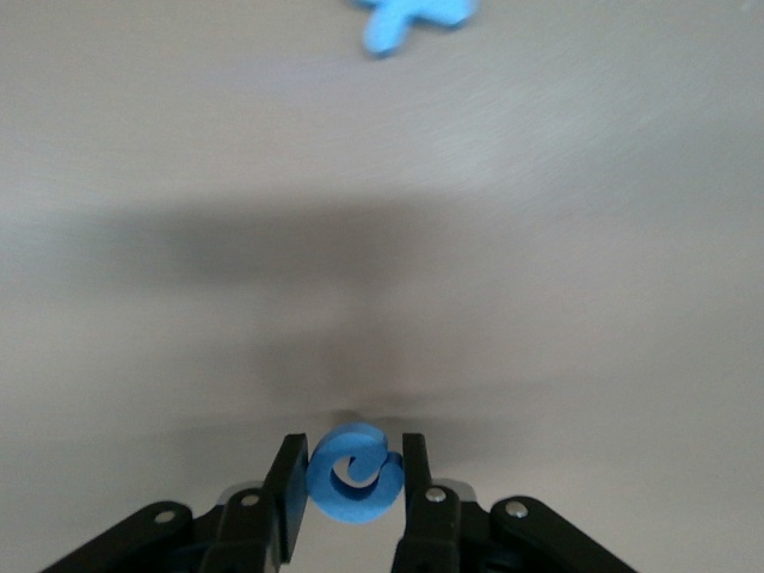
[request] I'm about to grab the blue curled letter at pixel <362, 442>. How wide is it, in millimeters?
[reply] 31 mm
